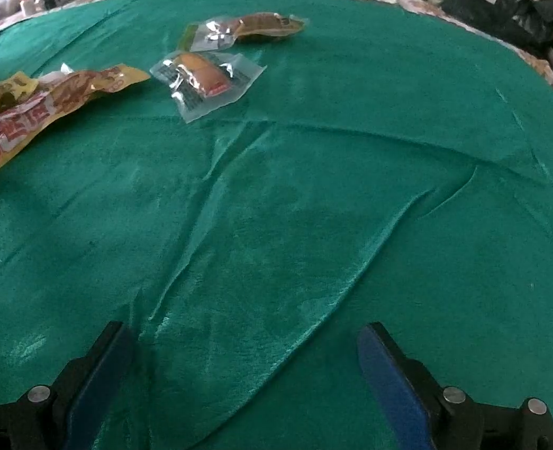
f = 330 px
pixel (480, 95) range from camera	0.260 m
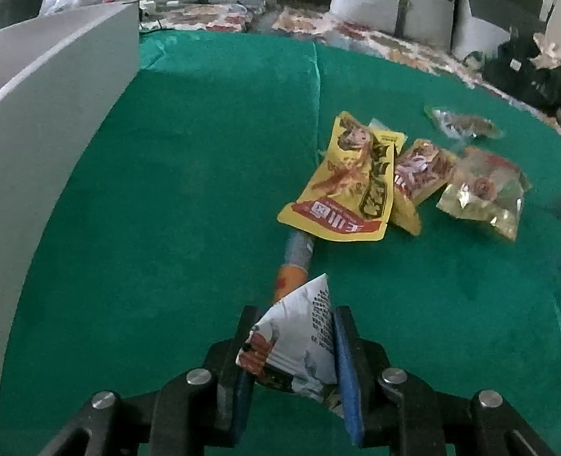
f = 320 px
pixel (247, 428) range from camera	0.130 m
